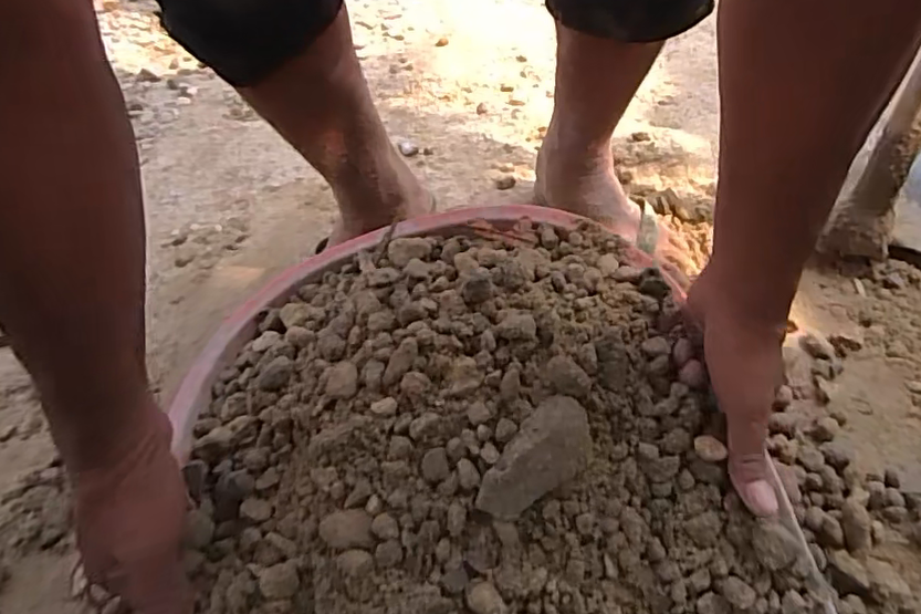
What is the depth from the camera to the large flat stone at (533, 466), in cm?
41.0
